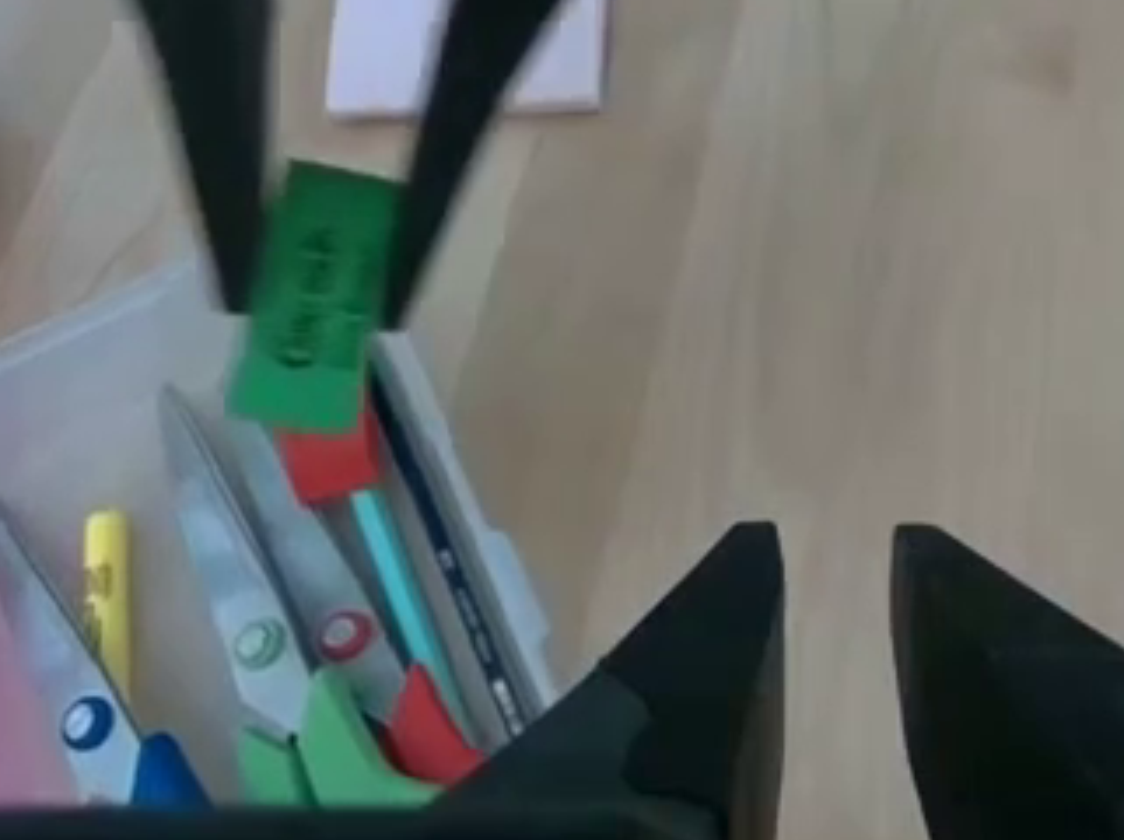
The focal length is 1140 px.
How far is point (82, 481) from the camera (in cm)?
27.8
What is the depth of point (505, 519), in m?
0.268
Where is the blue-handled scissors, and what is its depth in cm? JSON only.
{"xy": [134, 771], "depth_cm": 22.7}
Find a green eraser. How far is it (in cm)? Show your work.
Pixel: (320, 288)
Endpoints: (287, 429), (346, 173)
Size in pixels = sqrt((346 - 287)^2 + (429 - 173)^2) = 263 px
Physical size ≈ 4.3 cm
Depth = focal length * physical size / size in pixels = 1140 * 4.3 / 263 = 18.6 cm
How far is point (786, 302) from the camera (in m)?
0.283
